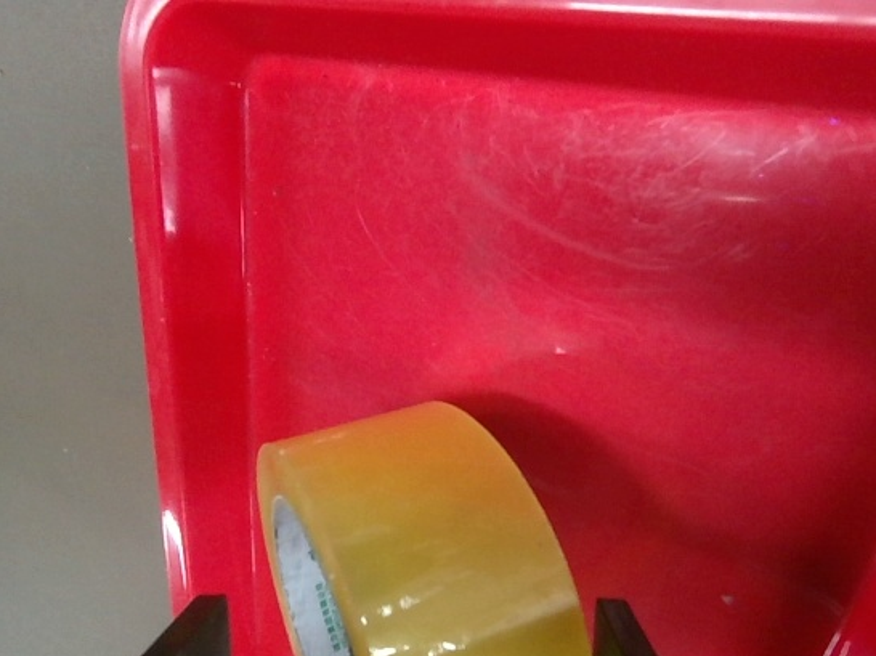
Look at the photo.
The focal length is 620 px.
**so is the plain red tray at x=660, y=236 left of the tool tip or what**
no

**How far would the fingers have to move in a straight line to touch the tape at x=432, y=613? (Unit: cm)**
4.0cm

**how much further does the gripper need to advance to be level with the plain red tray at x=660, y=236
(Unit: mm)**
5mm

